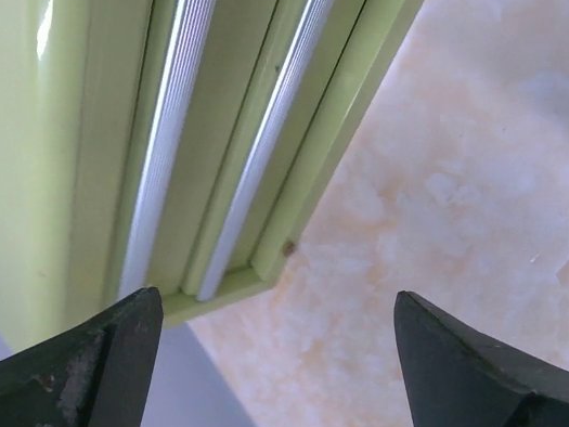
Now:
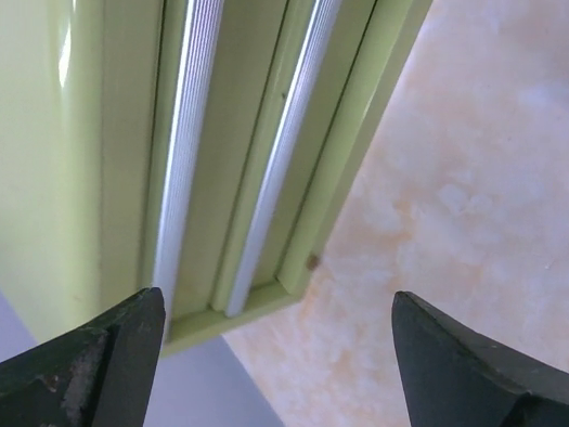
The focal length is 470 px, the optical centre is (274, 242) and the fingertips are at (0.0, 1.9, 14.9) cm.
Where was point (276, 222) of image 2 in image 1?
[255, 207]
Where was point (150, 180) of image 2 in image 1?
[126, 175]
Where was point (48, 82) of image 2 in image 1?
[23, 52]
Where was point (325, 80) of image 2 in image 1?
[314, 68]
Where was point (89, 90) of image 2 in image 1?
[69, 79]
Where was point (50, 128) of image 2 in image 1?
[22, 97]
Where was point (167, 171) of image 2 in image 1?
[145, 167]
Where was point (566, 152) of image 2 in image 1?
[562, 145]
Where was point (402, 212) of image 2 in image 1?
[386, 201]
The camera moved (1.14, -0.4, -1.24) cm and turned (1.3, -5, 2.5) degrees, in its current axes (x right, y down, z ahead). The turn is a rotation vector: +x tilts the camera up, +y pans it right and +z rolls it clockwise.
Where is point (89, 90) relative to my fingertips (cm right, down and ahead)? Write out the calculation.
In image 1: (69, 79)
Lens distortion: small
With the camera's turn undone = (69, 79) rotated by (-1.3, 5, -2.5) degrees = (111, 104)
Disparity in x = 111 − 89 = 22 px
Pixels from centre = 111 − 274 = -163 px
Depth = (focal length × move right − pixels from centre × move ahead) / disparity = (470 × 1.14 − (-163) × (-1.24)) / 22 = (535.8 − 202.12) / 22 = 333.68 / 22 = 15.2 cm
Right of the camera = (x − centre x) × depth / focal length = (89 − 274) × 15.2 / 470 = -6.0 cm
Down from the camera = (y − centre y) × depth / focal length = (90 − 242) × 15.2 / 470 = -4.9 cm
Offset = (right, down, depth) − fingertips = (-6.0, -4.9, 15.2) − (0.0, 1.9, 14.9) = (-6.0, -6.8, 0.3) cm
Would the fingertips close on that exact spot? no
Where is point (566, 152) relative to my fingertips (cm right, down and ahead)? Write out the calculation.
In image 1: (562, 145)
Lens distortion: small
With the camera's turn undone = (562, 145) rotated by (-1.3, 5, -2.5) degrees = (615, 137)
Disparity in x = 615 − 566 = 49 px
Pixels from centre = 615 − 274 = 341 px
Depth = (focal length × move right − pixels from centre × move ahead) / disparity = (470 × 1.14 − 341 × (-1.24)) / 49 = (535.8 − (-422.84)) / 49 = 958.64 / 49 = 19.6 cm
Right of the camera = (x − centre x) × depth / focal length = (566 − 274) × 19.6 / 470 = 12.2 cm
Down from the camera = (y − centre y) × depth / focal length = (152 − 242) × 19.6 / 470 = -3.8 cm
Offset = (right, down, depth) − fingertips = (12.2, -3.8, 19.6) − (0.0, 1.9, 14.9) = (12.2, -5.7, 4.7) cm
Would the fingertips close on that exact spot? no
